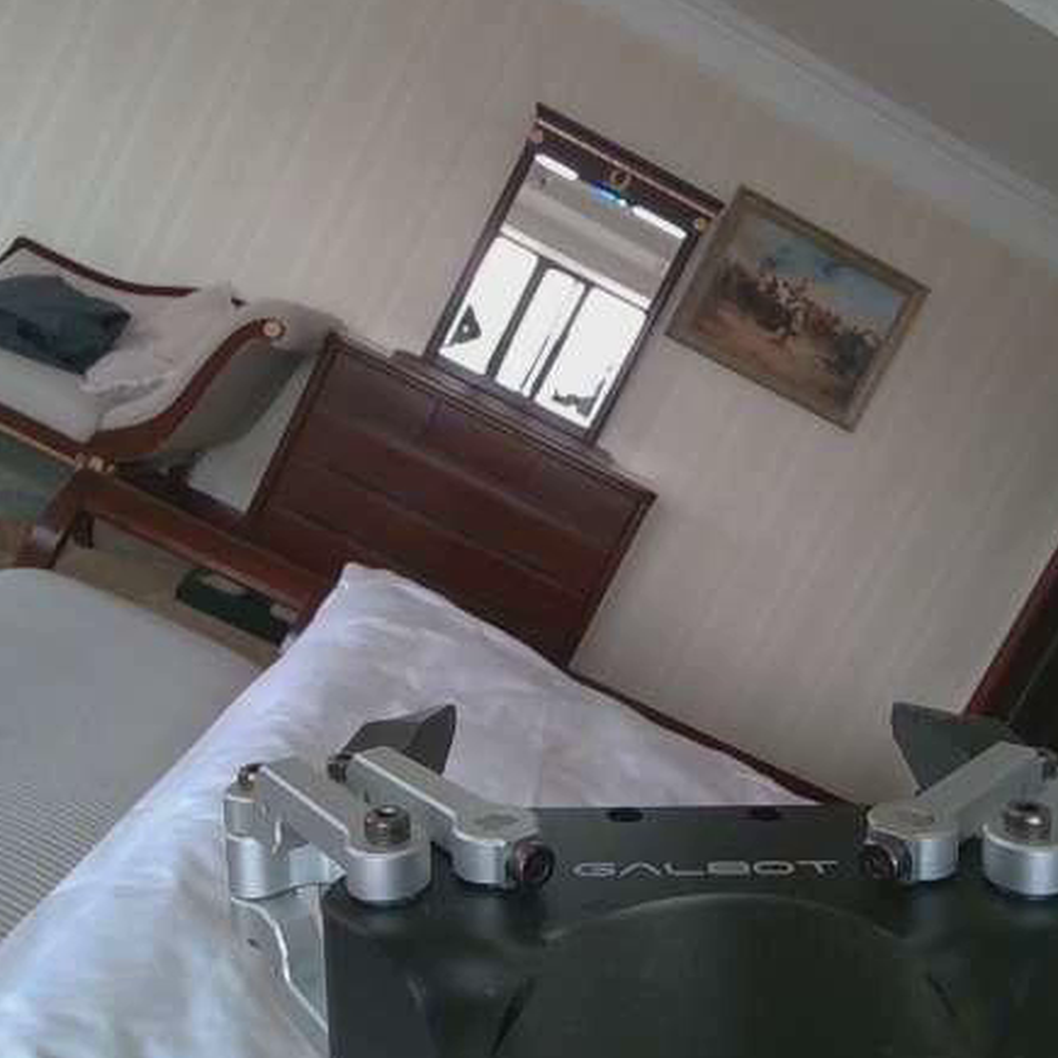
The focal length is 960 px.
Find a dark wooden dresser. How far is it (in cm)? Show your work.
Pixel: (451, 497)
Endpoints: (288, 428), (606, 587)
Apparent span = √((606 - 288)² + (587 - 428)²) = 356 px
Actual span ≈ 113.5 cm
Depth = focal length × actual span / apparent span = 960 × 113.5 / 356 = 306.1 cm
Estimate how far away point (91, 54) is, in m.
3.28
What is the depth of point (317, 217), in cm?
340.6
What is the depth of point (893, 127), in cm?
348.7
